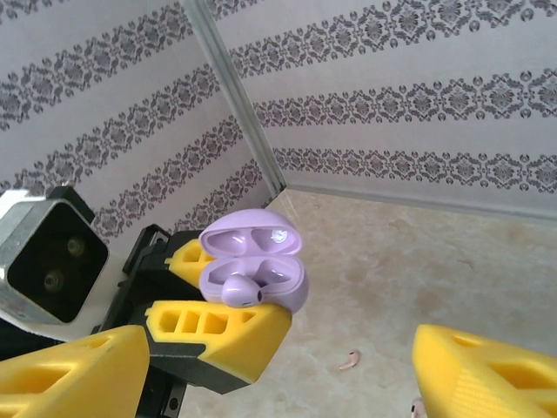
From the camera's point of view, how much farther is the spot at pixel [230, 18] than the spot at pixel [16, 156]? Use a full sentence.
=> How much farther the spot at pixel [230, 18] is than the spot at pixel [16, 156] from the camera: 15.6 cm.
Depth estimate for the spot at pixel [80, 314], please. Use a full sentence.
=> The distance from the camera to the spot at pixel [80, 314] is 16.2 cm.
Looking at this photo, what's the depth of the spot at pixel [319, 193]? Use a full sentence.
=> The camera depth at the spot at pixel [319, 193] is 87.2 cm.
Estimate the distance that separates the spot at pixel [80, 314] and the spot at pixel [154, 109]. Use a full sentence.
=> A straight line from the spot at pixel [80, 314] to the spot at pixel [154, 109] would be 66.1 cm long.
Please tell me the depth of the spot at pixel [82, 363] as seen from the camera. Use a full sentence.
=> The camera is separated from the spot at pixel [82, 363] by 7.0 cm.
